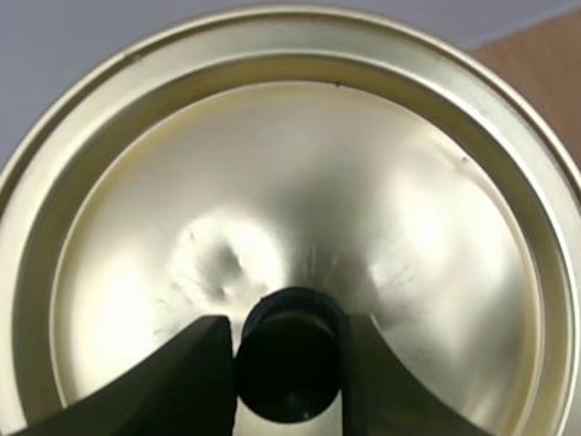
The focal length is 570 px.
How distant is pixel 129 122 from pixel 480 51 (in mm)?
272

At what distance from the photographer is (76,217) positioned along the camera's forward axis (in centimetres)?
16.4

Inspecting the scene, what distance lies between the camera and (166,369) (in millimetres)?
96

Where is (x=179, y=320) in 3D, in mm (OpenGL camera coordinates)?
(-30, -28, -159)

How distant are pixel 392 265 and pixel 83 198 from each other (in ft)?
0.29

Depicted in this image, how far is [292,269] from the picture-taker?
156 millimetres

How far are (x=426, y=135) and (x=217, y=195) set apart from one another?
2.39 inches

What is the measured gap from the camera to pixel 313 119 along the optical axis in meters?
0.16

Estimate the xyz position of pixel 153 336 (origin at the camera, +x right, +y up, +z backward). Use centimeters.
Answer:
(-3.7, -3.2, -16.0)

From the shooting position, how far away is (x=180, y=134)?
0.537 ft

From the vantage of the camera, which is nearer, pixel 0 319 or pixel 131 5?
pixel 0 319

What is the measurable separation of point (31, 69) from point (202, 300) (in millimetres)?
347

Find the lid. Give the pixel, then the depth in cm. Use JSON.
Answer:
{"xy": [294, 231], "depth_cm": 15.7}

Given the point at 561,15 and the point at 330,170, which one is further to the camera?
the point at 561,15

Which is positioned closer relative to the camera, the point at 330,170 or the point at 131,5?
the point at 330,170

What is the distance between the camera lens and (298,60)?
155 mm

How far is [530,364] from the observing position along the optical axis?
146 mm

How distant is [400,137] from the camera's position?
156 mm
